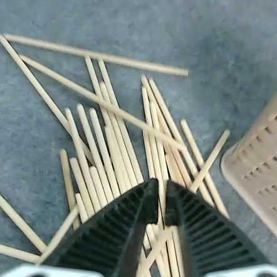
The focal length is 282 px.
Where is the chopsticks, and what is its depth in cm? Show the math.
Position in the image: (96, 56)
Edge pixels: (1, 36), (187, 73)
Size in the image = sqrt((187 - 1)**2 + (73 - 36)**2) = 190 px
Real size ~ 19.3 cm
Depth = focal length * real size / size in the image = 282 * 19.3 / 190 = 28.6 cm
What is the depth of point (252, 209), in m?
0.245
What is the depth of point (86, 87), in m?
0.276
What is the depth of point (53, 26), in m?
0.301
